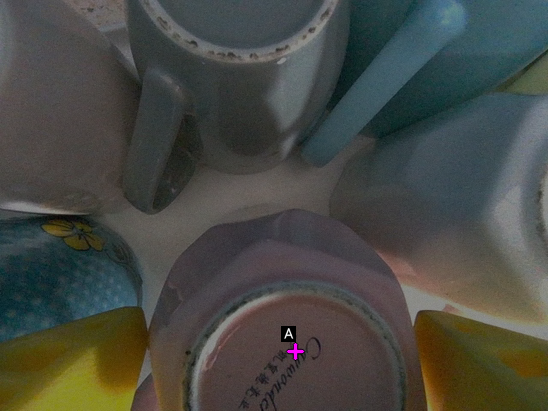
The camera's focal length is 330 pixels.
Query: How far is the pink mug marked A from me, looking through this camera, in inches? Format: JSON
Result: {"answer_in": 3}
